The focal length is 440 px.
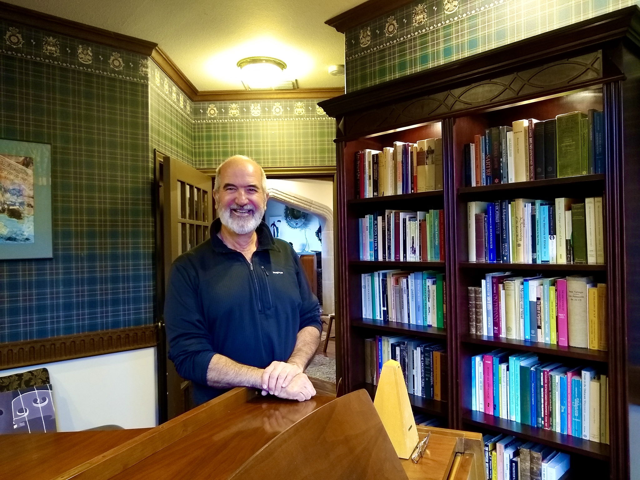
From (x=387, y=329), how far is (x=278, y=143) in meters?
2.15

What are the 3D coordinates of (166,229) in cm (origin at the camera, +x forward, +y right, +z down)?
(284, -100, -7)

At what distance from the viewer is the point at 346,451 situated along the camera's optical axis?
2.15ft

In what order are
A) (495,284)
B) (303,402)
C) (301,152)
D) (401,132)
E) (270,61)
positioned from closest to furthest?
(303,402), (495,284), (401,132), (270,61), (301,152)

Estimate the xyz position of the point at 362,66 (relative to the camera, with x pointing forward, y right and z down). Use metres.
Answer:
(2.49, 0.25, -0.99)

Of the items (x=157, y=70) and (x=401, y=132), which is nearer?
(x=401, y=132)

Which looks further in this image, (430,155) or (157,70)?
(157,70)

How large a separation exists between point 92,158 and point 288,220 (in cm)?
710

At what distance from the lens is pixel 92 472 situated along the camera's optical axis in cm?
61

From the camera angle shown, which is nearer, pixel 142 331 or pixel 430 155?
pixel 430 155

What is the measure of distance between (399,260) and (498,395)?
0.74 metres

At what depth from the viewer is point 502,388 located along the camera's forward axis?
73.5 inches

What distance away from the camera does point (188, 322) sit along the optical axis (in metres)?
1.40

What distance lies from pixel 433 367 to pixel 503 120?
123cm

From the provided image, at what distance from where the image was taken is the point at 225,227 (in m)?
1.65

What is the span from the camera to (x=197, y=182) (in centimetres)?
337

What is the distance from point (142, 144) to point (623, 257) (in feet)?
8.93

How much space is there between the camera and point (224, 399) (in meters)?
0.92

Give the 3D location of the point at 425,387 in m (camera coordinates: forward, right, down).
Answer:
(2.15, 0.52, 0.73)

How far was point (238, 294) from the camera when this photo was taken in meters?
1.51

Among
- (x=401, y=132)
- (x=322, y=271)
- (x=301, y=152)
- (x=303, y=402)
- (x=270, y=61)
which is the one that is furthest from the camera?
(x=322, y=271)

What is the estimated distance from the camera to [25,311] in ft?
8.11

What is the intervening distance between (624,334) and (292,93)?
3.02 metres
